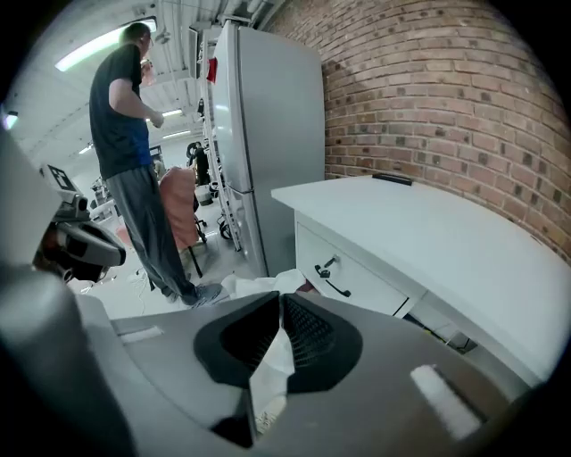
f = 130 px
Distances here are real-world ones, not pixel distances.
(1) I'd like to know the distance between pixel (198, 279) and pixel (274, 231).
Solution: 84.5 centimeters
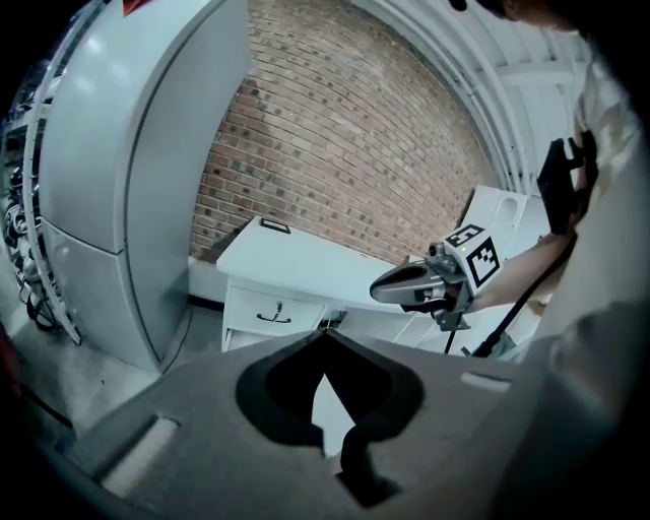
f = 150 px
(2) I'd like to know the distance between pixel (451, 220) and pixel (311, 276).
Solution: 168.7 centimeters
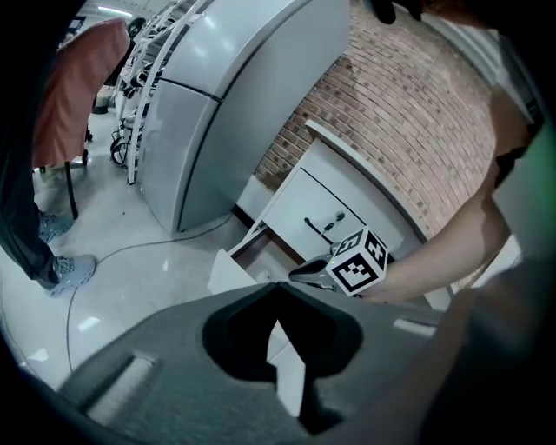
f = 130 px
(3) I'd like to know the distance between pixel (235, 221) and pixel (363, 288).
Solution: 100.1 centimeters
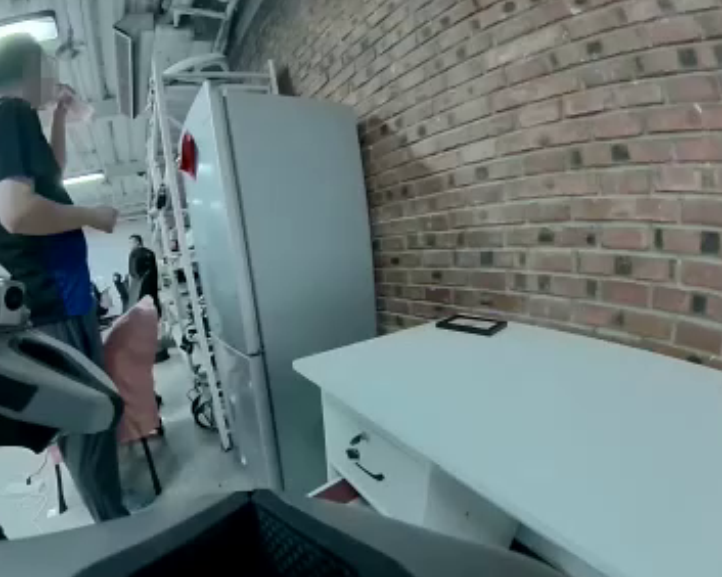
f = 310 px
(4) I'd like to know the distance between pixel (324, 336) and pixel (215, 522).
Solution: 103.6 centimeters
